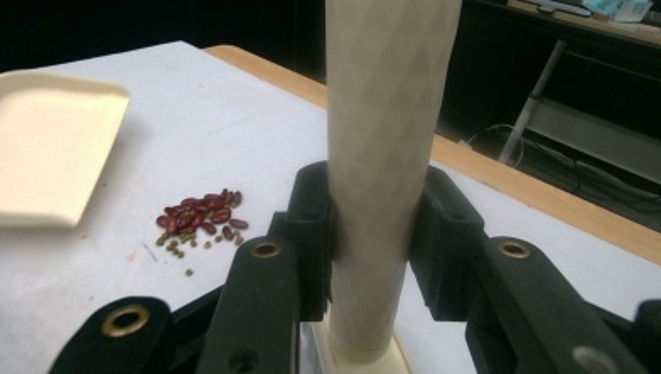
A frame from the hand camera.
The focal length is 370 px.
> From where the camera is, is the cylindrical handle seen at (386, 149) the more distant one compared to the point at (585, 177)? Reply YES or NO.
NO.
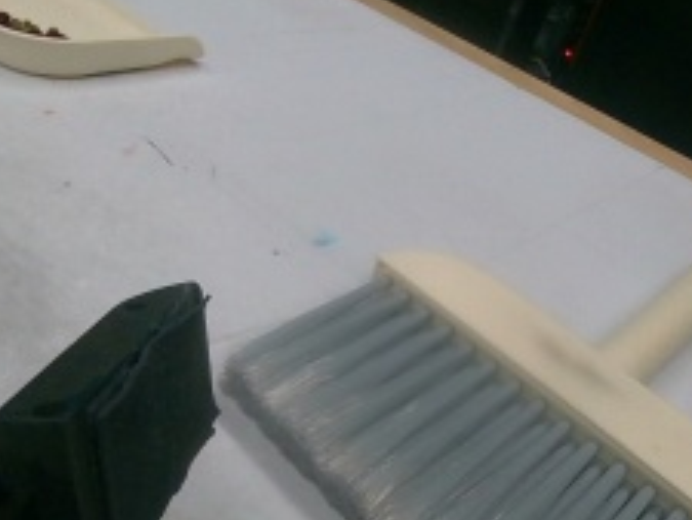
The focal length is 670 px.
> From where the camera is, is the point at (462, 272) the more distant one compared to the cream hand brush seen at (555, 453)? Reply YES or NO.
YES.
